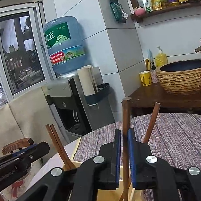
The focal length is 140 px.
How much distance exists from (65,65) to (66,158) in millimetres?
744

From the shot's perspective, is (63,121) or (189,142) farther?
(63,121)

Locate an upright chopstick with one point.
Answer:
(126, 123)

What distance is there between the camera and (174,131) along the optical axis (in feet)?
1.42

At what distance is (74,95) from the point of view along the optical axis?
0.83 meters

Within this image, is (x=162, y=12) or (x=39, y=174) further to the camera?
(x=162, y=12)

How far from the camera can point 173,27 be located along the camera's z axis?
838mm

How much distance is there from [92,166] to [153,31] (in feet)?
3.79

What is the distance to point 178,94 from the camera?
2.245ft

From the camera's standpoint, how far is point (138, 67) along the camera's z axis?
3.452 ft

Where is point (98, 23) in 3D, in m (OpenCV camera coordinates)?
(-0.029, -0.506, 0.819)

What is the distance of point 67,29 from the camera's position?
796 mm

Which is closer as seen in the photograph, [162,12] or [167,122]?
[167,122]

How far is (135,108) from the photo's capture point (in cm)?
89.9

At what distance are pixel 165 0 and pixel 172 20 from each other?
0.18 metres

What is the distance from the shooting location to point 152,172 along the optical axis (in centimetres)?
6.6

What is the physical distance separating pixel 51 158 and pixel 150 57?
1.02 meters

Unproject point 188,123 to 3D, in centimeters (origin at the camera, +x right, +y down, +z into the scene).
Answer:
(33.0, 8.9, 43.9)
